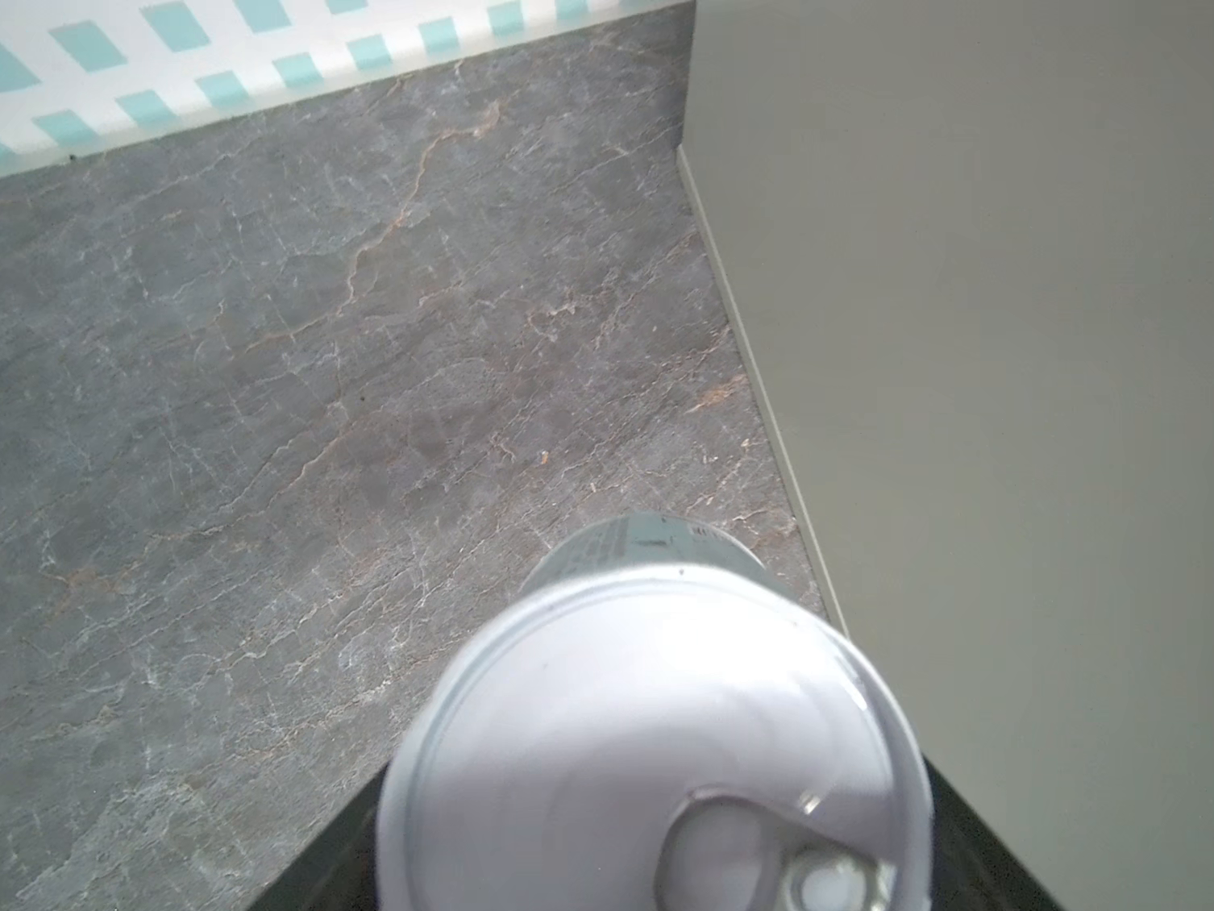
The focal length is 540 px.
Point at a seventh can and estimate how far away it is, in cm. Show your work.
Position in the image: (654, 771)
Opposite edges: (402, 740), (915, 740)
Apparent size = 915 - 402 = 513 px
Actual size ~ 7.1 cm
Distance = focal length * actual size / apparent size = 540 * 7.1 / 513 = 7.5 cm
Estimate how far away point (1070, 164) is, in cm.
12.9
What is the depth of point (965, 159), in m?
0.16
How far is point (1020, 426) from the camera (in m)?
0.17
